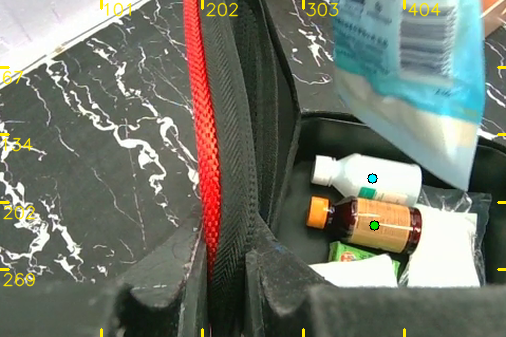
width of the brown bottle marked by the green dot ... 1.7 inches
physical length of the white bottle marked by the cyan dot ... 4.0 inches
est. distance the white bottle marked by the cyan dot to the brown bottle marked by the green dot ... 1.9 inches
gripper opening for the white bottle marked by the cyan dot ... 1.5 inches
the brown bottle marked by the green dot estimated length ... 4.0 inches
